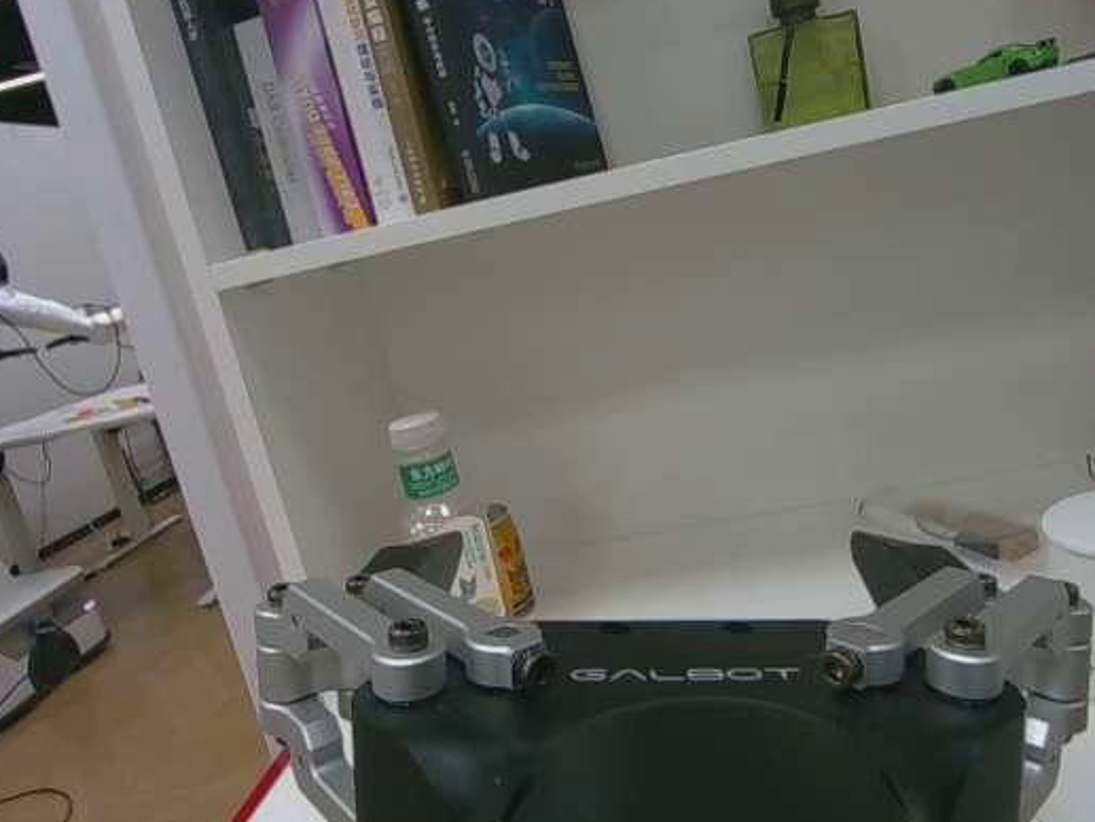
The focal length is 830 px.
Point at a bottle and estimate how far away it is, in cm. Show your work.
Position in the image: (808, 60)
Edges: (752, 63), (861, 44)
Apparent size = √((861 − 752)² + (63 − 44)²) = 111 px
Real size ≈ 8.7 cm
Depth = focal length × real size ÷ apparent size = 830 × 8.7 ÷ 111 = 65.1 cm
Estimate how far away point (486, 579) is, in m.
0.610
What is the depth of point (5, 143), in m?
4.153
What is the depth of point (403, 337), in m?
0.797
